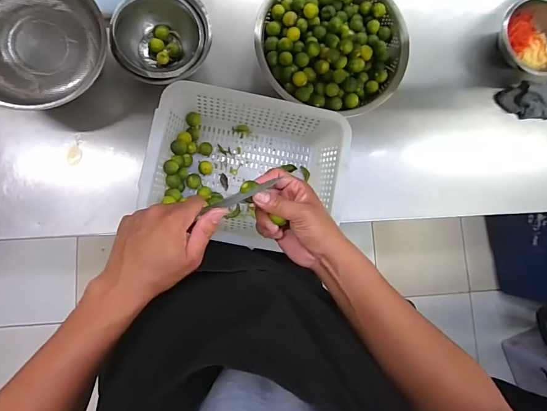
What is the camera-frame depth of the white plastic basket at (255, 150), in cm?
61.5
